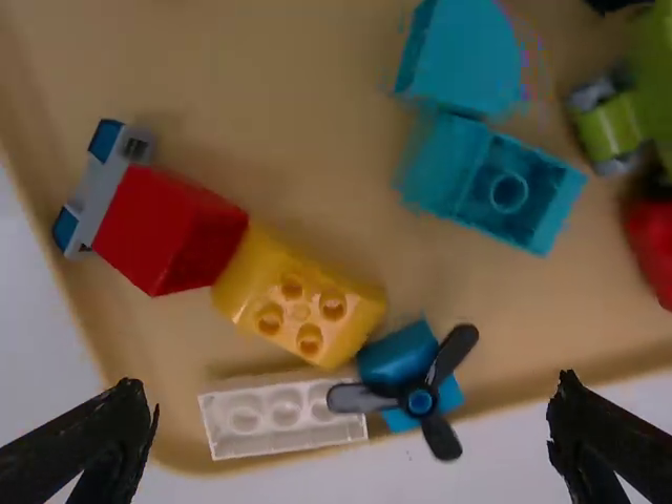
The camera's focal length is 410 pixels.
Tell me how far into the scene the yellow four-studded block seen at (299, 305) sits, measured from the camera.
14.6 centimetres
Which one is closer up, the dark three-bladed propeller seen at (419, 399) or the spot at (318, 486)?
the dark three-bladed propeller seen at (419, 399)
Let me know the depth of the white studded block seen at (278, 419).
17.0 centimetres
If you measured from the camera, would the red block seen at (169, 232) or the spot at (477, 252) be closer?
the red block seen at (169, 232)
Depth reading at the spot at (360, 349)?
17.1 centimetres
So how far away from us is the spot at (570, 63) in this picture?
14.9 centimetres
Need depth of the spot at (524, 121) from the camera.
15.3 centimetres
For this image, determine the depth of the spot at (251, 366).
17.2 centimetres
